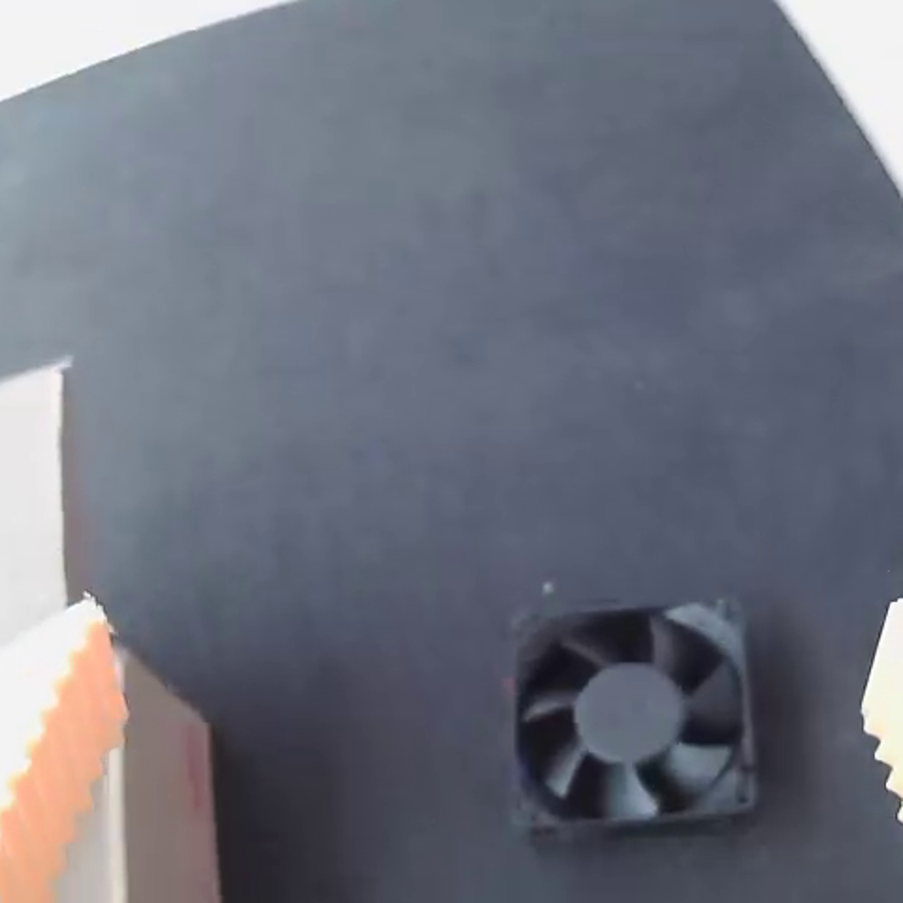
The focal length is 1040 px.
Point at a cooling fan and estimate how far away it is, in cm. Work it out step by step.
Pixel: (636, 715)
Edge pixels: (515, 723), (750, 710)
Size in the image = sqrt((750 - 515)^2 + (723 - 710)^2) = 235 px
Physical size: about 9.2 cm
Depth = focal length * physical size / size in the image = 1040 * 9.2 / 235 = 40.7 cm
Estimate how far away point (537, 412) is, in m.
0.522
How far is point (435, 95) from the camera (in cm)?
70.6
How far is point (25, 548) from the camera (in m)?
0.388
